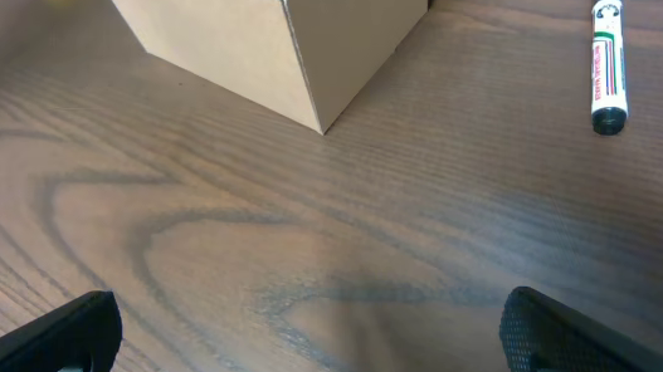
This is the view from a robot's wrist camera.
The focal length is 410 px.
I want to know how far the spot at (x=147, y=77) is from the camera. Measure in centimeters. 31.7
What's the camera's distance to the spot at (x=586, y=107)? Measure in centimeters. 23.5
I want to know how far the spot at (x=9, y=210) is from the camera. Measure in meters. 0.267
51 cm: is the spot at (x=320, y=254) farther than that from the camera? nope
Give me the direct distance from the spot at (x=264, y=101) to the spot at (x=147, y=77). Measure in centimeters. 12.0
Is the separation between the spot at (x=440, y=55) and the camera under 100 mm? nope
